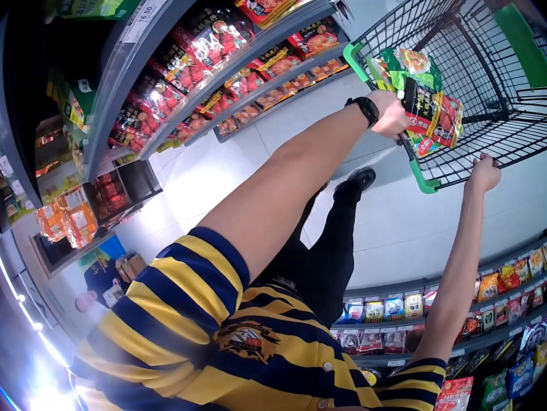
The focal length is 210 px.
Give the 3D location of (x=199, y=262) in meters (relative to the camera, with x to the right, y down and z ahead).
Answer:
(-0.054, 0.041, 0.143)

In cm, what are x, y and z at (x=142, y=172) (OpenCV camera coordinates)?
(-139.0, -35.1, 191.2)

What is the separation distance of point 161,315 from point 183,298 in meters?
0.021

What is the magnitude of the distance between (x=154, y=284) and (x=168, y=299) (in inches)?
0.68

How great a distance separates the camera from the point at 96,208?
1.437 m

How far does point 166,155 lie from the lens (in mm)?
1678

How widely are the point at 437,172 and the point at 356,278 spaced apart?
1.058 meters

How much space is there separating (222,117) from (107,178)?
1.452 meters

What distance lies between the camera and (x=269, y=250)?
187 millimetres

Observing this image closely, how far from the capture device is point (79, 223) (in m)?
1.236

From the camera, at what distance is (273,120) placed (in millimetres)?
1169

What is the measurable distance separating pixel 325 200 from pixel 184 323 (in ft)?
3.619

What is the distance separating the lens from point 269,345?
17.9 cm

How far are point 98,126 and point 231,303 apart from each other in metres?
0.549

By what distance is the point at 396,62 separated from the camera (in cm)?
40.5

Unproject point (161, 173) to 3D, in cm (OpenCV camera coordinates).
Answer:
(-108.9, -31.4, 184.4)

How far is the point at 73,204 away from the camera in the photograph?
1.245 meters

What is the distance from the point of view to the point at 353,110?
1.017 feet
